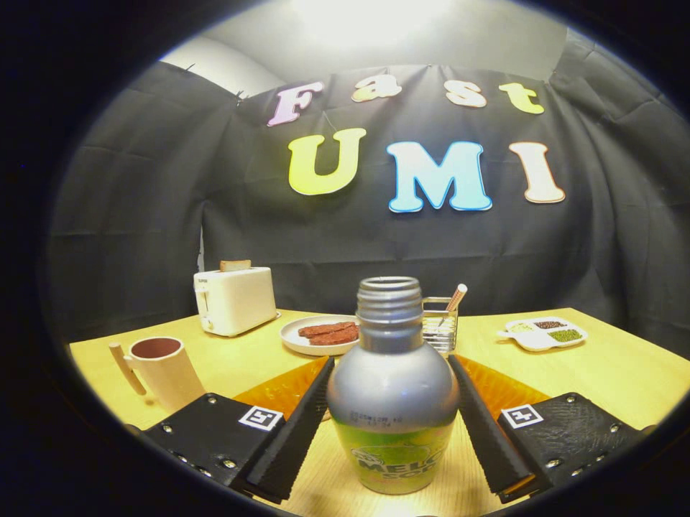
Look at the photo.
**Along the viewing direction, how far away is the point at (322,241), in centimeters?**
79.7 cm

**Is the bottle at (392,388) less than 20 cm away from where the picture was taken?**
yes

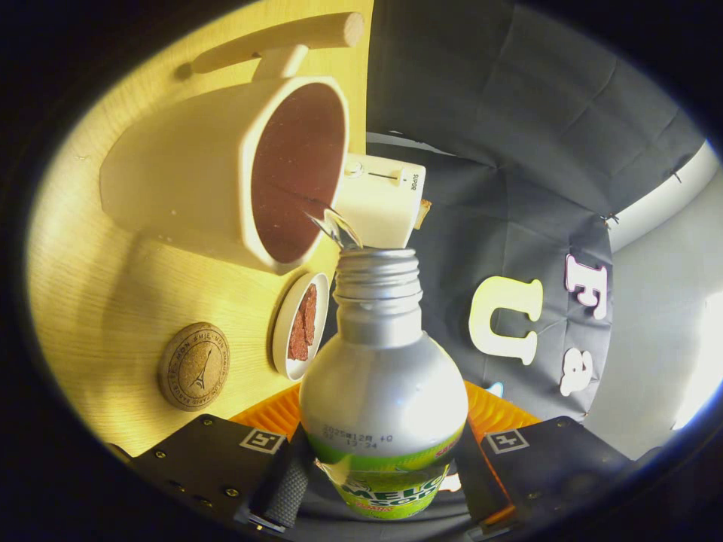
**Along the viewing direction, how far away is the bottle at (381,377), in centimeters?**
7.3 cm

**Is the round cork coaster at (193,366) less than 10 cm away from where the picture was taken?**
no

